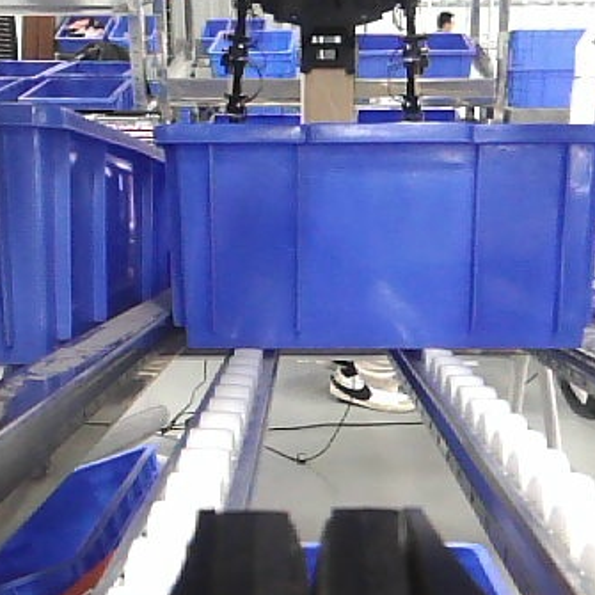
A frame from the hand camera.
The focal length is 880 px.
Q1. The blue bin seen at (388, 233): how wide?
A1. around 0.175 m

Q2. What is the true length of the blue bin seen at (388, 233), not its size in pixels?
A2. around 0.328 m

